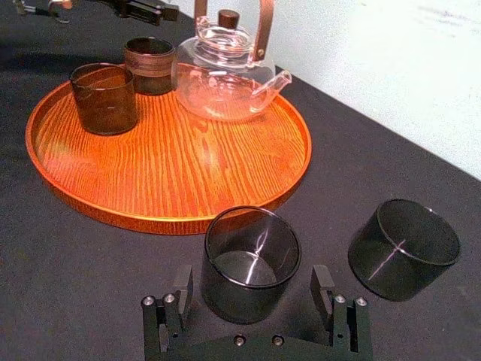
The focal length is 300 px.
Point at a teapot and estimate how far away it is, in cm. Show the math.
Pixel: (224, 78)
Edges: (174, 60), (271, 60)
Apparent span = 271 - 174 = 97 px
Actual span ~ 12.4 cm
Distance = focal length * actual span / apparent span = 300 * 12.4 / 97 = 38.4 cm
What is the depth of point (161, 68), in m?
0.40
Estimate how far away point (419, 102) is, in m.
0.43
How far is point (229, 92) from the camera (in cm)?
36.3
